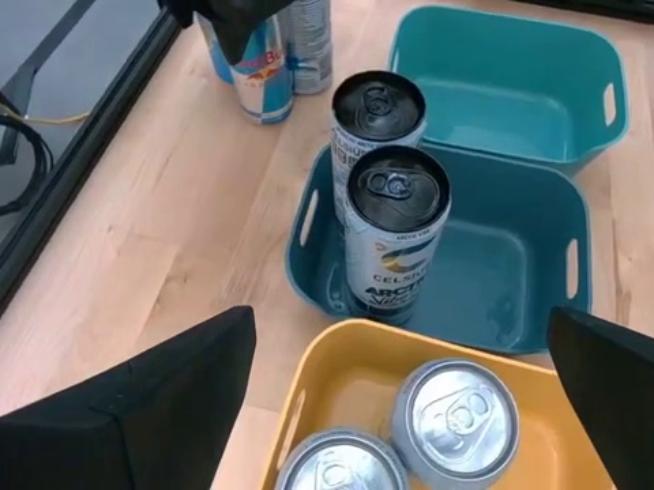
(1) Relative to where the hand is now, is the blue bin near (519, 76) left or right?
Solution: right
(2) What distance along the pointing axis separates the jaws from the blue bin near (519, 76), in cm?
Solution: 40.1
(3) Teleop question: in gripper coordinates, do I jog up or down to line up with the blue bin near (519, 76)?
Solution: up
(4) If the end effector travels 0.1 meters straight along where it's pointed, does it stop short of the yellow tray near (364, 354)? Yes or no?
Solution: Yes
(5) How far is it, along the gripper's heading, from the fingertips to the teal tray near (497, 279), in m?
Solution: 0.249
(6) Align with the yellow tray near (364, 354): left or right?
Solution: left
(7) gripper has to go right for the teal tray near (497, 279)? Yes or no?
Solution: Yes
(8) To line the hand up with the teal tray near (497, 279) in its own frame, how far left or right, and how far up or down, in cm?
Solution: right: 9.8, then down: 9.7
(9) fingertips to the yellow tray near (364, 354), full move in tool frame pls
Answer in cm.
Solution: left: 1.5, then down: 11.8, then forward: 16.8
